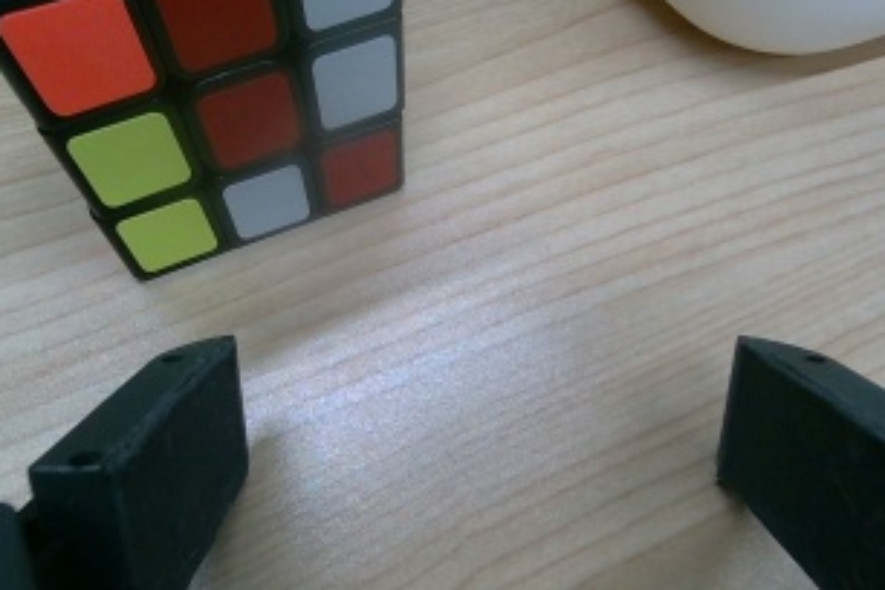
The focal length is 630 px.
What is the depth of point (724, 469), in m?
0.099
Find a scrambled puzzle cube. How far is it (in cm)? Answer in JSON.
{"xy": [215, 99], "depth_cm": 9.3}
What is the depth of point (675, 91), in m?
0.145
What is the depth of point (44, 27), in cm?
7.4
